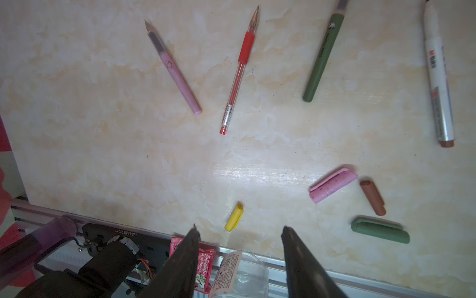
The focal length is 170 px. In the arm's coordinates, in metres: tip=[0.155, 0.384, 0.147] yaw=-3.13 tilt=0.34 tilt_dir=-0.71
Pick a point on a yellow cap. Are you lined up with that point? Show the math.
Yellow cap: at (237, 213)
Spot straight below the gripper: (264, 157)
Error right in the picture ≈ -0.036 m
Error up in the picture ≈ -0.079 m
Picture right, in the arm's axes = (cos(yaw), sin(yaw)) = (cos(-3.13), sin(-3.13)) = (-1.000, -0.012)
Picture up, in the arm's axes = (-sin(yaw), cos(yaw)) = (0.012, -1.000)
Move = error right × picture right + error up × picture up = -0.036 × (-1.000, -0.012) + (-0.079) × (0.012, -1.000) = (0.035, 0.079) m
Goal = tip + move = (0.155, 0.384) + (0.035, 0.079) = (0.190, 0.463) m
Length of the move = √(0.035² + 0.079²) = 0.086 m
Lined up (within 0.02 m)? 0.086 ≥ 0.02, so no
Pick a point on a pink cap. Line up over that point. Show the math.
Pink cap: at (339, 178)
Spot straight below the gripper: (264, 157)
Error right in the picture ≈ 0.089 m
Error up in the picture ≈ -0.014 m
Picture right, in the arm's axes = (cos(yaw), sin(yaw)) = (cos(-3.13), sin(-3.13)) = (-1.000, -0.012)
Picture up, in the arm's axes = (-sin(yaw), cos(yaw)) = (0.012, -1.000)
Move = error right × picture right + error up × picture up = 0.089 × (-1.000, -0.012) + (-0.014) × (0.012, -1.000) = (-0.089, 0.013) m
Goal = tip + move = (0.155, 0.384) + (-0.089, 0.013) = (0.066, 0.397) m
Length of the move = √((-0.089)² + 0.013²) = 0.090 m
Lined up before the move (within 0.02 m)? 0.090 ≥ 0.02, so no
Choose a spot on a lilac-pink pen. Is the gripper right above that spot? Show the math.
Lilac-pink pen: at (166, 58)
Spot straight below the gripper: (264, 157)
Error right in the picture ≈ -0.126 m
Error up in the picture ≈ 0.116 m
Picture right, in the arm's axes = (cos(yaw), sin(yaw)) = (cos(-3.13), sin(-3.13)) = (-1.000, -0.012)
Picture up, in the arm's axes = (-sin(yaw), cos(yaw)) = (0.012, -1.000)
Move = error right × picture right + error up × picture up = -0.126 × (-1.000, -0.012) + 0.116 × (0.012, -1.000) = (0.127, -0.114) m
Goal = tip + move = (0.155, 0.384) + (0.127, -0.114) = (0.282, 0.270) m
Length of the move = √(0.127² + (-0.114)²) = 0.171 m
Lined up (within 0.02 m)? 0.171 ≥ 0.02, so no
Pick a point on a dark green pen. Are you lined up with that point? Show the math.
Dark green pen: at (338, 16)
Spot straight below the gripper: (264, 157)
Error right in the picture ≈ 0.066 m
Error up in the picture ≈ 0.144 m
Picture right, in the arm's axes = (cos(yaw), sin(yaw)) = (cos(-3.13), sin(-3.13)) = (-1.000, -0.012)
Picture up, in the arm's axes = (-sin(yaw), cos(yaw)) = (0.012, -1.000)
Move = error right × picture right + error up × picture up = 0.066 × (-1.000, -0.012) + 0.144 × (0.012, -1.000) = (-0.064, -0.145) m
Goal = tip + move = (0.155, 0.384) + (-0.064, -0.145) = (0.091, 0.239) m
Length of the move = √((-0.064)² + (-0.145)²) = 0.158 m
Lined up (within 0.02 m)? 0.158 ≥ 0.02, so no
